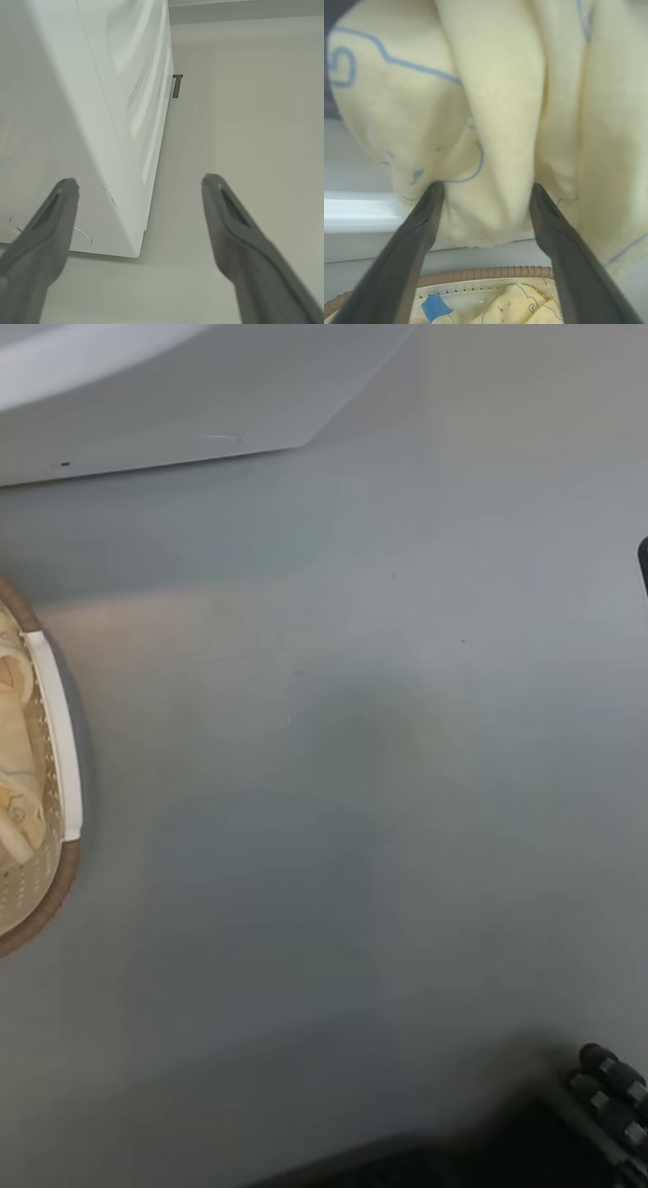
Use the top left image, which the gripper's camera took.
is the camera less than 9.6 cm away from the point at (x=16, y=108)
No.
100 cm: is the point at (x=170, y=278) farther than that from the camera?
No.
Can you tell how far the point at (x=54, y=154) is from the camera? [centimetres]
25.7 cm.
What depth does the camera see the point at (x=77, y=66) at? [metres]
0.212 m.
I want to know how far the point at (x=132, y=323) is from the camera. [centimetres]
40.2 cm.
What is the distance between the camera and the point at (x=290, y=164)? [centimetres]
52.7 cm.
